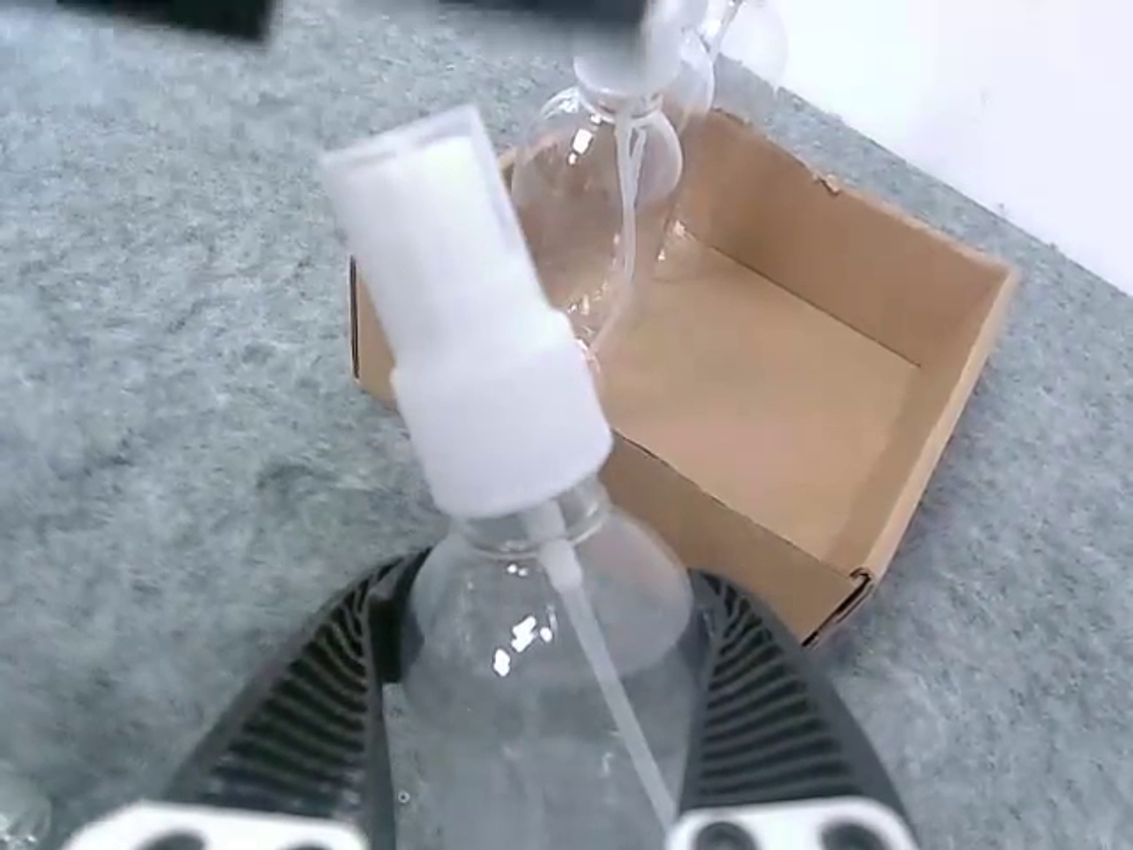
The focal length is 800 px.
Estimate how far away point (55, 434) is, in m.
0.22
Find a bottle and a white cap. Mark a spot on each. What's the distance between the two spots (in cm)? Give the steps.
Bottle: pixel (595, 176), depth ≈ 20.8 cm
White cap: pixel (493, 385), depth ≈ 9.1 cm
Offset across the image ≈ 6.2 cm
Depth offset = 20.8 − 9.1 = 11.7 cm
Total distance = √(offset across the image² + depth offset²) = √(6.2² + 11.7²) = 13.2 cm
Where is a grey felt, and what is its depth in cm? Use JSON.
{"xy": [202, 477], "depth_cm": 22.0}
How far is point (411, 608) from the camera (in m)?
0.12
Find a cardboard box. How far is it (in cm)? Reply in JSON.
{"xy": [792, 370], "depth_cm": 29.3}
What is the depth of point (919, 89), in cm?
39.5
